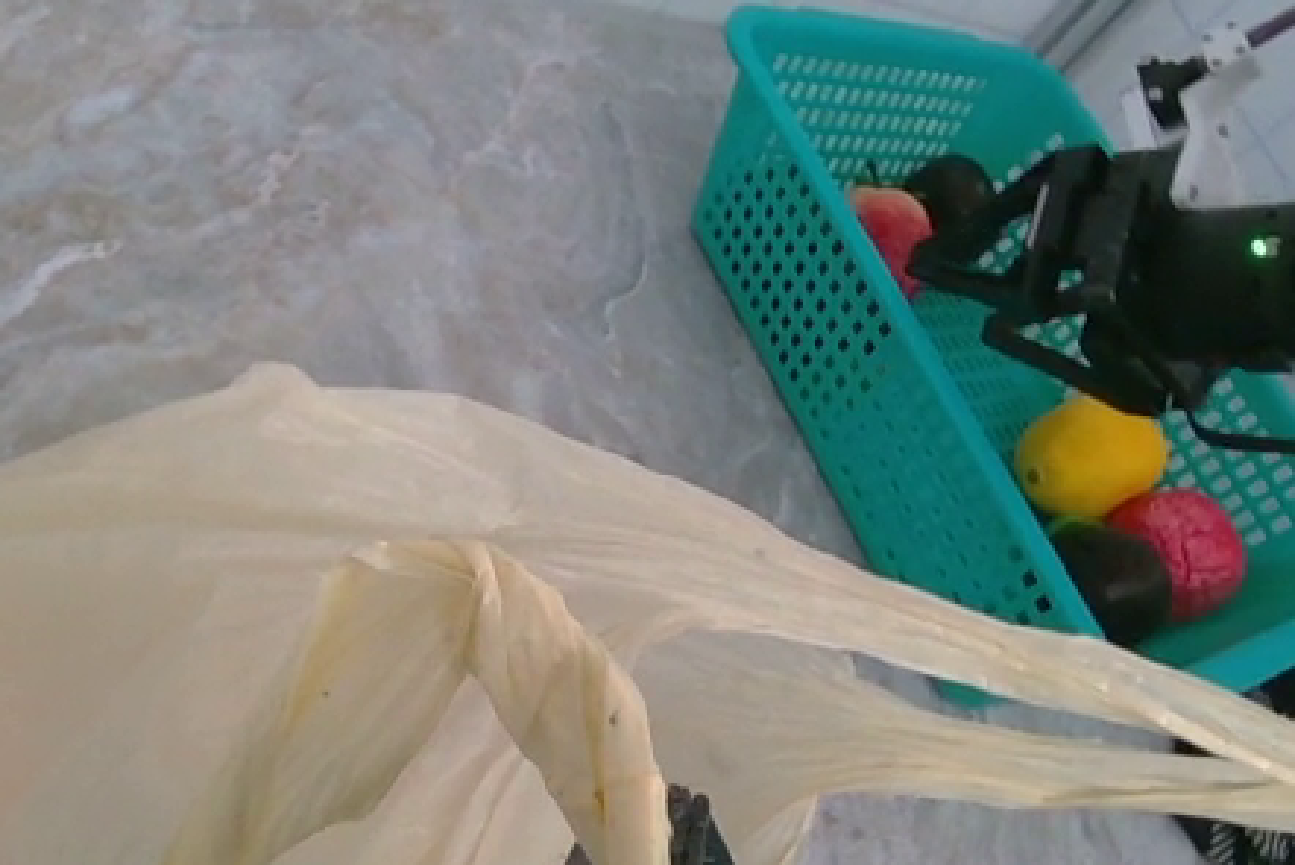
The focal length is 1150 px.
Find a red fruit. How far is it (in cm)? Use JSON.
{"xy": [1190, 529], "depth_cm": 55.4}
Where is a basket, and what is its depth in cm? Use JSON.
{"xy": [909, 411], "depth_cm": 47.2}
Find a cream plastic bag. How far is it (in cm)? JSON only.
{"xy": [127, 728], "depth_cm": 25.7}
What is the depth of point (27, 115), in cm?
43.4
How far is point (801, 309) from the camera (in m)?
0.519
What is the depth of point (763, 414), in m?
0.544
